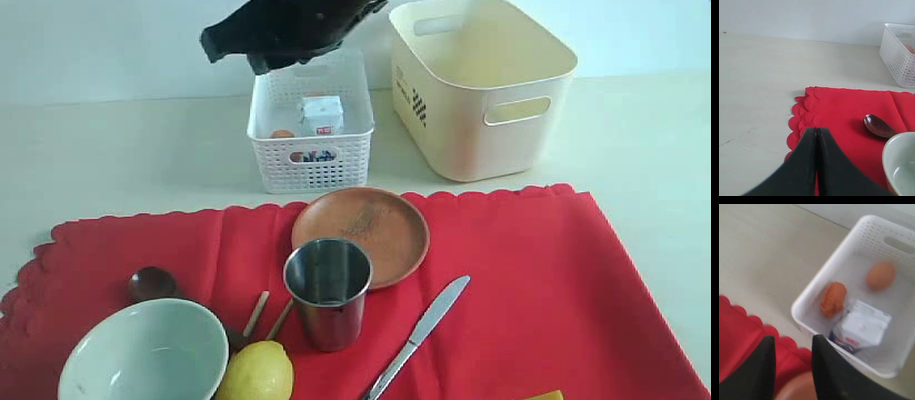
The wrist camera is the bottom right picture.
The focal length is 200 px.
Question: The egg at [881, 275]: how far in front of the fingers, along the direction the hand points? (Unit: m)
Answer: Roughly 0.23 m.

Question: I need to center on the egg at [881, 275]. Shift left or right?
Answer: right

